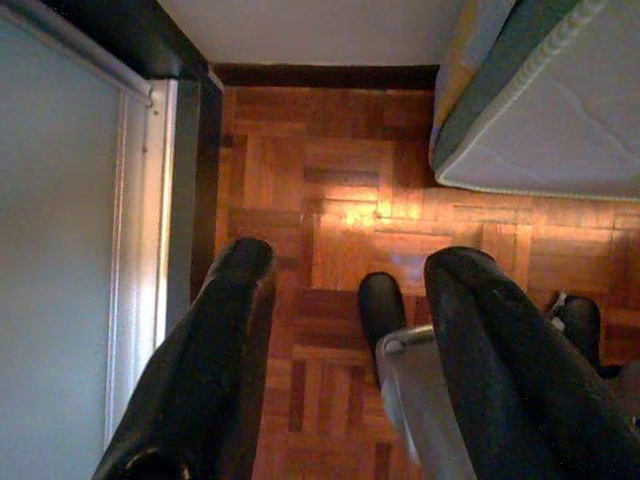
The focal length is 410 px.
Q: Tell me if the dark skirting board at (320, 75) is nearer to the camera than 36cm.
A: No.
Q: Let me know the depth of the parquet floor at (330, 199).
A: 67.0cm.
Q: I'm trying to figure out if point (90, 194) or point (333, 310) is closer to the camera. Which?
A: Point (90, 194).
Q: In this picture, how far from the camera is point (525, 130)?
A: 31.1cm.
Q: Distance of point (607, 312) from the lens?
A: 63.2cm.
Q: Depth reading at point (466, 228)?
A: 64.9cm.
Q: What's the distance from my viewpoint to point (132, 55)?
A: 49.9cm.
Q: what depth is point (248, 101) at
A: 67.7cm.
